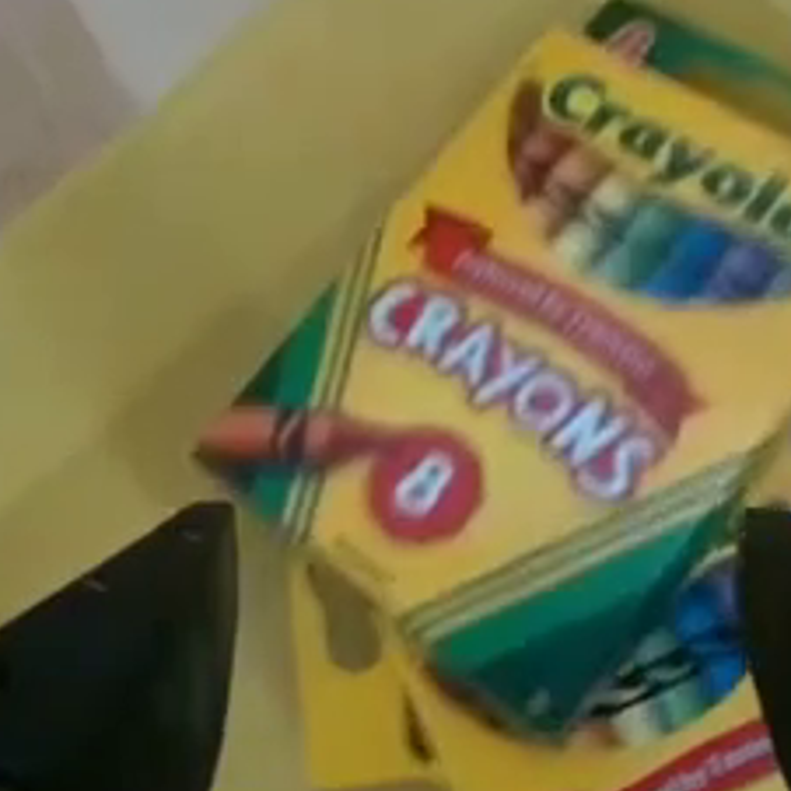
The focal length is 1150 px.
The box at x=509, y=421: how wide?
3.7 in
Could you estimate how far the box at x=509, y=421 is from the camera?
6.6 in
